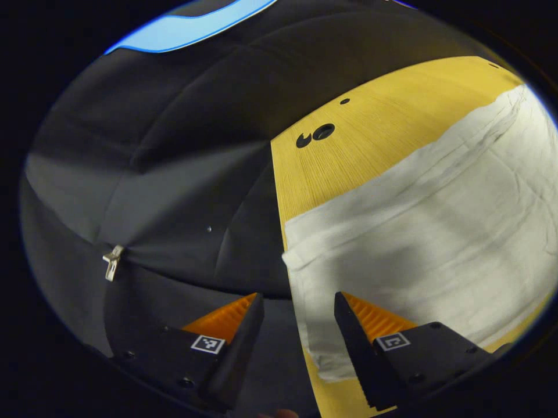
From the white trousers seen at [436, 231], how far is the yellow wooden table seen at [366, 134]? Reply in plain English.
They're about 219 mm apart.
Compare the depth of the yellow wooden table seen at [366, 134] and the white trousers seen at [436, 231]; which is closer to the camera? Reply in plain English.
The white trousers, I think.
How far is the surface at [281, 168] from me, looking through this camera? Reply in plain English.
That's 383 mm.
Which has the larger depth value, the surface at [216, 317] or the surface at [340, 165]? Reply in plain English.
The farther one is the surface at [340, 165].
The surface at [330, 140] is how far from the surface at [216, 317]? Reply in plain English.
I get 349 mm.
Taking depth into account, what's the distance between the surface at [281, 168] and the surface at [340, 165]? Reply in plain English.
It comes to 145 mm.
How far back from the lens is the surface at [330, 140]? Reply in plain English.
The camera is 322 mm from the surface at [330, 140].
Is the gap between the camera and the surface at [365, 125] smaller than 530 mm?
yes
